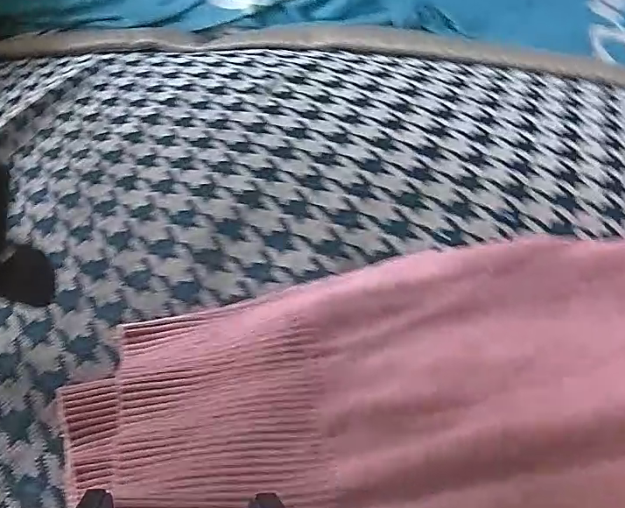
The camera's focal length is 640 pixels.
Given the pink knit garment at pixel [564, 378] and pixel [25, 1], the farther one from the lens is pixel [25, 1].
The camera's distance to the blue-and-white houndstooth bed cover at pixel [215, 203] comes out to 31.4 cm.
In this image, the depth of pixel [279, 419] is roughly 19.9 cm.
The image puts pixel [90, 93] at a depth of 44.5 cm.
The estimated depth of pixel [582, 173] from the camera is 31.5 cm.
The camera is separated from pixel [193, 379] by 21.6 cm.
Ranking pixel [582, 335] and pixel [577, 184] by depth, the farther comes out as pixel [577, 184].
